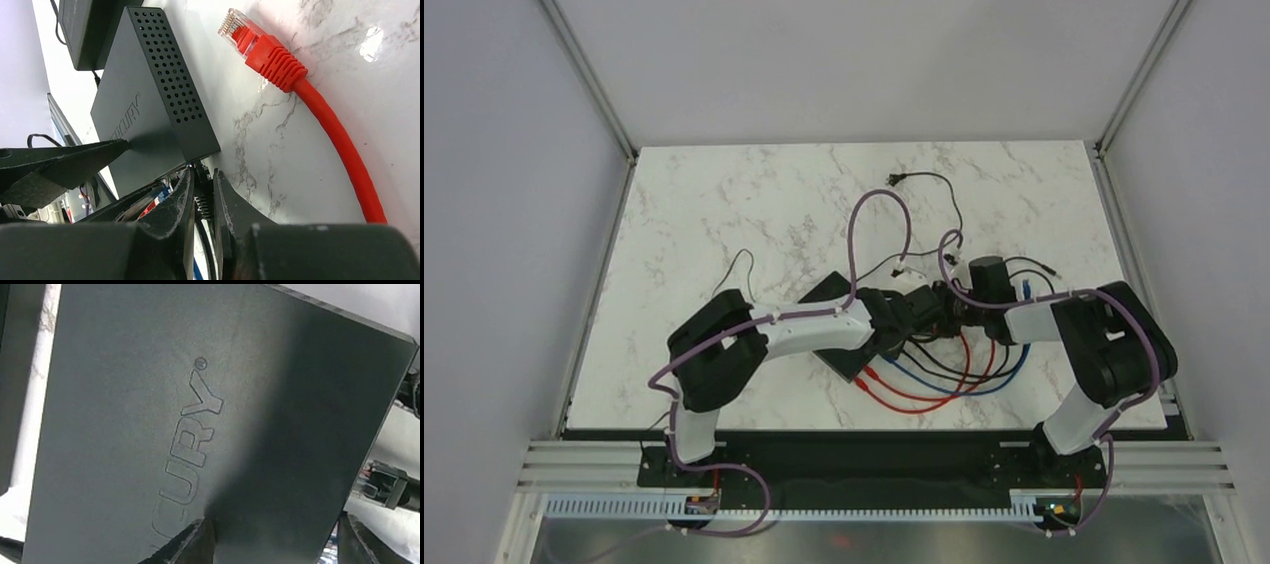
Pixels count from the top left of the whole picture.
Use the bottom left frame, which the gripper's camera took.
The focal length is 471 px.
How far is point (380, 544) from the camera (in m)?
0.118
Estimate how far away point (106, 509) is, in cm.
15.6
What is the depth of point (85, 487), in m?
0.155
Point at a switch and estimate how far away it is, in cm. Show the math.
Location: (128, 396)
Edges: (42, 424), (327, 536)
Span in pixels = sqrt((327 - 42)^2 + (536 - 424)^2) = 306 px
True span ≈ 9.7 cm
Depth = focal length * true span / span in pixels = 471 * 9.7 / 306 = 14.9 cm
